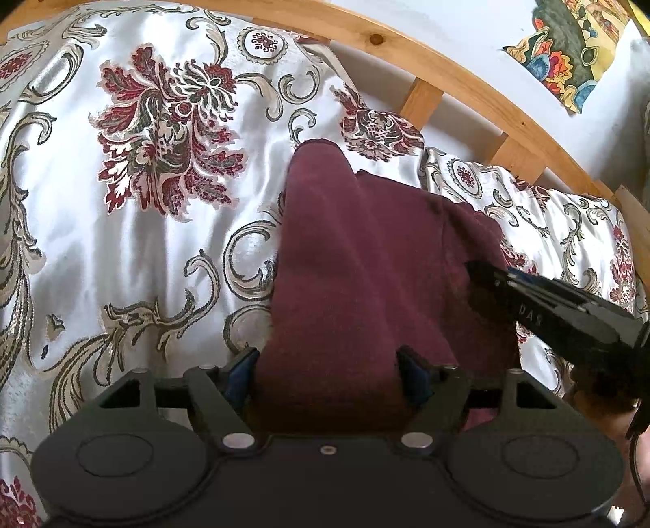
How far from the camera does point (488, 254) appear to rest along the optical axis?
227mm

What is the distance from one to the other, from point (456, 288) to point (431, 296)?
0.080 feet

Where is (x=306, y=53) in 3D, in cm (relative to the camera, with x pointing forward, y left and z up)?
(31.0, 2.9, 29.1)

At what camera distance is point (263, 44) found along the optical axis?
0.877ft

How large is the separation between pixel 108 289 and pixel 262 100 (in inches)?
9.55

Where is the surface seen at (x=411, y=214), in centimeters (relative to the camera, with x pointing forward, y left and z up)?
(24.7, -6.9, 5.6)

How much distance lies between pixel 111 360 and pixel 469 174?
18.75 inches

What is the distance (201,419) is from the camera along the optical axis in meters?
0.067

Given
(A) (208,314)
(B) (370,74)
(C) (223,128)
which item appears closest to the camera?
(A) (208,314)

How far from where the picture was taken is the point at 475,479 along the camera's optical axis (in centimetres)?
4.4

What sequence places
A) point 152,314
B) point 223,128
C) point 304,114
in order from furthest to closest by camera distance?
1. point 304,114
2. point 223,128
3. point 152,314

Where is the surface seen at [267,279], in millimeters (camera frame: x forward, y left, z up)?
(209, 43, 1)

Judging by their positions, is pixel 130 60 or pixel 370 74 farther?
pixel 370 74

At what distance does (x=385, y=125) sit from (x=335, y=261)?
306 mm

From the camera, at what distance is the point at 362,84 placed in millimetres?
397

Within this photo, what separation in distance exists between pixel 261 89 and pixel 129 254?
22.7 centimetres

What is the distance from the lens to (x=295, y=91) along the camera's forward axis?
1.010ft

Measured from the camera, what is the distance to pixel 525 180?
0.472 meters

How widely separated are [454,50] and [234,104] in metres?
0.397

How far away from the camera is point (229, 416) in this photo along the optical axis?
0.069 metres

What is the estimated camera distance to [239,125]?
0.248 meters

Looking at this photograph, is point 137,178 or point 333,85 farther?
point 333,85

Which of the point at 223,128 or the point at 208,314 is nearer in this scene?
the point at 208,314
